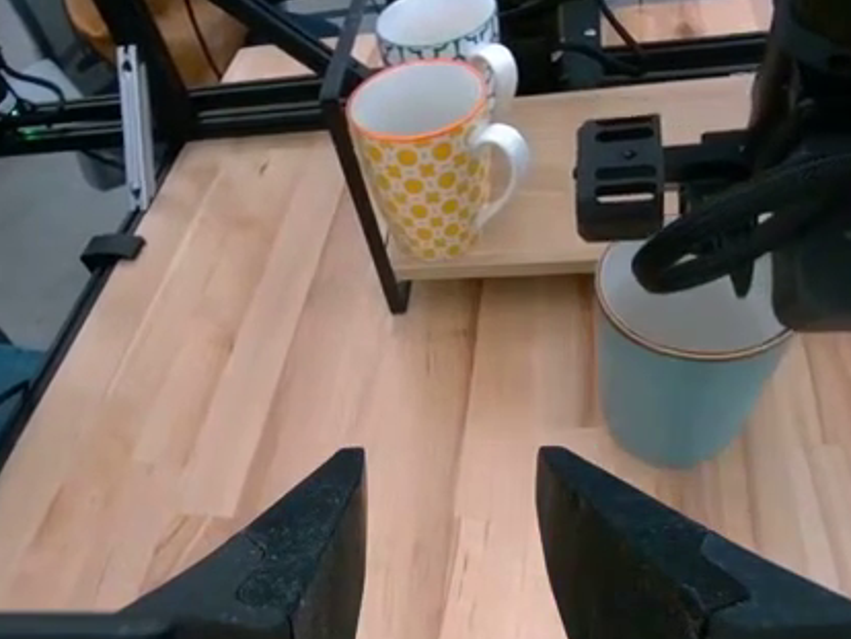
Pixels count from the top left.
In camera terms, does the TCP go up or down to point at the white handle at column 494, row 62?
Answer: up
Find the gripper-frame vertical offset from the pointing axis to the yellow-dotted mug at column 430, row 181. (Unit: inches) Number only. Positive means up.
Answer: 0.5
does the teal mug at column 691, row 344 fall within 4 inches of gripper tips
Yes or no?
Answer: no
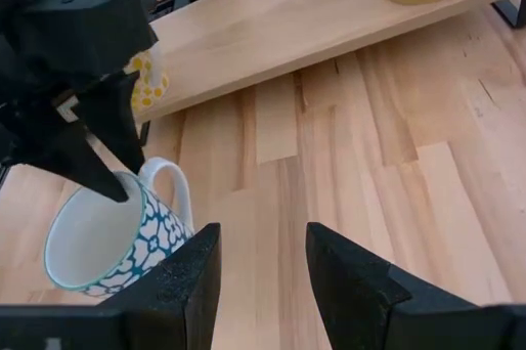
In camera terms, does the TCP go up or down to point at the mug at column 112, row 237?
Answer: down
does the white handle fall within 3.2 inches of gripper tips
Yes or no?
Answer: no
